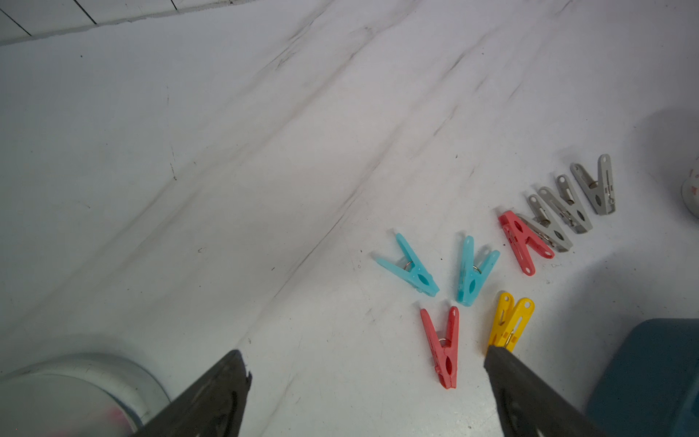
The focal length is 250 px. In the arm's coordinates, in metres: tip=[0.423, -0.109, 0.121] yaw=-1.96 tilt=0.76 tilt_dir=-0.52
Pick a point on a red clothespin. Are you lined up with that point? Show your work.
Red clothespin: pixel (444, 348)
Spot straight below the gripper: (344, 325)
Gap right in the image ≈ 0.078 m
Gap up in the image ≈ -0.016 m
Image right, in the arm's axes = (cos(yaw), sin(yaw)) = (cos(-1.96), sin(-1.96)) = (-0.379, -0.925)
Image up, in the arm's axes = (-sin(yaw), cos(yaw)) = (0.925, -0.379)
Move = gap right × image right + gap up × image up = 0.078 × (-0.379, -0.925) + (-0.016) × (0.925, -0.379) = (-0.044, -0.066) m
Target = tip + move = (0.423, -0.109) + (-0.044, -0.066) = (0.379, -0.175) m
Length of the move = √((-0.044)² + (-0.066)²) = 0.079 m
Lined up (within 0.02 m)? 0.079 ≥ 0.02, so no
